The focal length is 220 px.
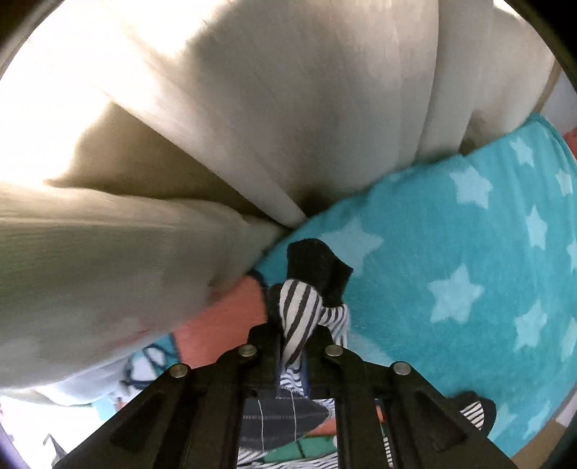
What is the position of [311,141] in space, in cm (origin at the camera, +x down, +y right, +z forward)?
(-7.0, 1.7, 13.2)

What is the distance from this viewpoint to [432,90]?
100 mm

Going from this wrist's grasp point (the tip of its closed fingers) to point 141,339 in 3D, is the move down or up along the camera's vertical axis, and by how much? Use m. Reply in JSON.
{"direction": "down", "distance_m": 0.022}

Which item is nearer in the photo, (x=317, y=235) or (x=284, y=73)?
(x=284, y=73)

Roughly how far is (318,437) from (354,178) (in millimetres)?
260

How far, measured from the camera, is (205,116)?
78mm

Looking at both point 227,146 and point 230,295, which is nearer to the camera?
point 227,146

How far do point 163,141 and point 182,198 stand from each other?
0.122 feet

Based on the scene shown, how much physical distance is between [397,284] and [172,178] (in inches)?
7.37

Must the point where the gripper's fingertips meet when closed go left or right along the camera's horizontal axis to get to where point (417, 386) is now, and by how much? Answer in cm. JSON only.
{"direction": "right", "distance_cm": 4.3}

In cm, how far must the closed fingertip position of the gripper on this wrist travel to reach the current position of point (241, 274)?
8.8

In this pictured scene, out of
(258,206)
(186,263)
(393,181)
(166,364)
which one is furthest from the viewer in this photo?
(166,364)

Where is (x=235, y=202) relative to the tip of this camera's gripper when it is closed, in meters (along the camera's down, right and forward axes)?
(-0.070, -0.037, 0.026)

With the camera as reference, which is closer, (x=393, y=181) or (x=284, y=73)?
(x=284, y=73)

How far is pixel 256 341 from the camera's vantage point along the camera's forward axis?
0.087m

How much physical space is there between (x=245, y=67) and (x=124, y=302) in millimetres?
115

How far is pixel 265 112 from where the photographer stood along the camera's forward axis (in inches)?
3.76

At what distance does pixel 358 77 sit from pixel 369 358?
21.0 centimetres

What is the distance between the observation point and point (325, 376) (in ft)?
0.227

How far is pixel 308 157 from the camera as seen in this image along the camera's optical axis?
147 mm

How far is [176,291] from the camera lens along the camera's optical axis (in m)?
0.115

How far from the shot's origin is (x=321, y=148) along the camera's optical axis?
0.143 m

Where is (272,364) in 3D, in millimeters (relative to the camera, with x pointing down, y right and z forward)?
(43, -5, 74)

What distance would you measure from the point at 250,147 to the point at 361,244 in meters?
0.132

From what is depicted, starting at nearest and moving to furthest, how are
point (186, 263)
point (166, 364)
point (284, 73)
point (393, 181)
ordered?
1. point (284, 73)
2. point (186, 263)
3. point (393, 181)
4. point (166, 364)

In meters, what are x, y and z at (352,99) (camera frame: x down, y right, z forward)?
(-0.087, 0.039, 0.104)

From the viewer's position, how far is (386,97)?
0.103 metres
